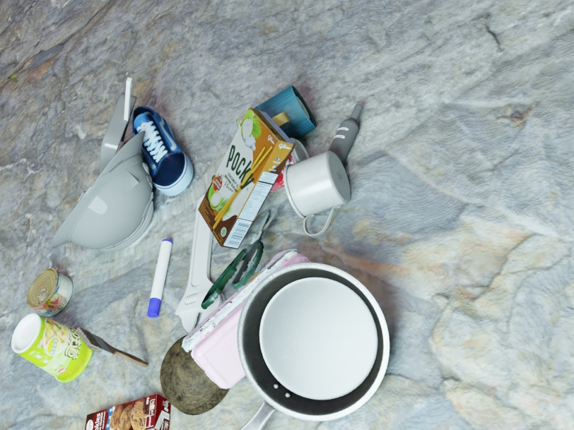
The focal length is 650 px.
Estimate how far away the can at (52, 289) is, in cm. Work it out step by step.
Edges: (62, 273), (37, 313)
True size across the line of sight ≈ 9.0 cm
Size in the image = √((62 − 37)² + (313 − 273)²) = 47 px
Depth = focal length × true size ÷ size in the image = 650 × 9.0 ÷ 47 = 124.5 cm
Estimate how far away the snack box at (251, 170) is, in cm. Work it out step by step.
Edges: (274, 122), (213, 235)
True size across the line of sight ≈ 19.3 cm
Size in the image = √((274 − 213)² + (235 − 122)²) = 128 px
Depth = focal length × true size ÷ size in the image = 650 × 19.3 ÷ 128 = 98.0 cm
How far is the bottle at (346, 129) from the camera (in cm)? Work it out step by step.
Edges: (360, 102), (339, 158)
True size across the line of sight ≈ 9.0 cm
Size in the image = √((360 − 339)² + (158 − 102)²) = 60 px
Depth = focal length × true size ÷ size in the image = 650 × 9.0 ÷ 60 = 97.5 cm
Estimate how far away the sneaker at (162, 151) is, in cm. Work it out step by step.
Edges: (144, 106), (179, 194)
True size across the line of sight ≈ 17.8 cm
Size in the image = √((179 − 144)² + (194 − 106)²) = 95 px
Depth = focal length × true size ÷ size in the image = 650 × 17.8 ÷ 95 = 121.8 cm
